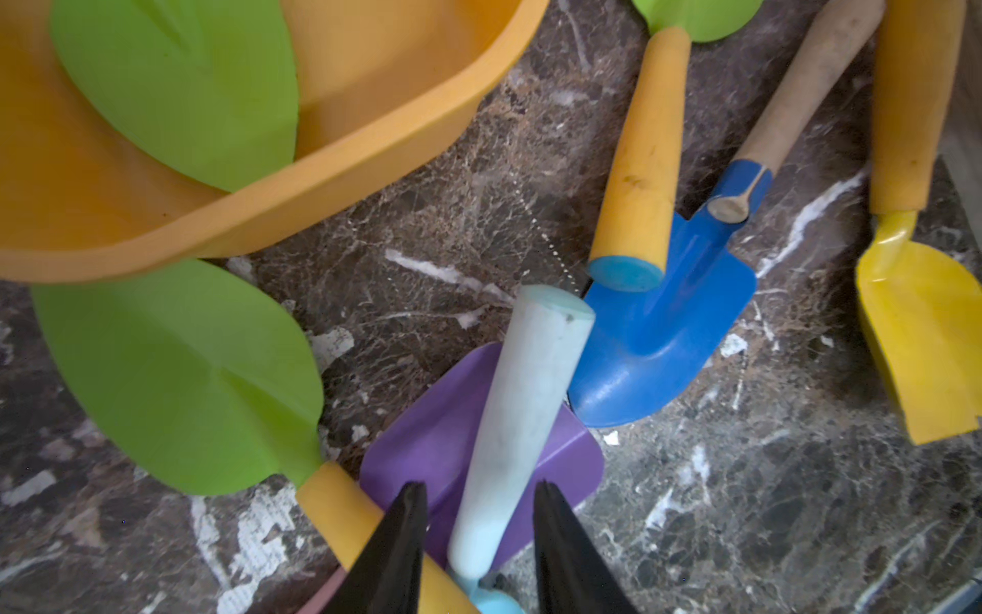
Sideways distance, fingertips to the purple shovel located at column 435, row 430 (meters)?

0.017 m left, approximately.

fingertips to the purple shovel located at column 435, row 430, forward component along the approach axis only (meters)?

I'd say 0.035 m.

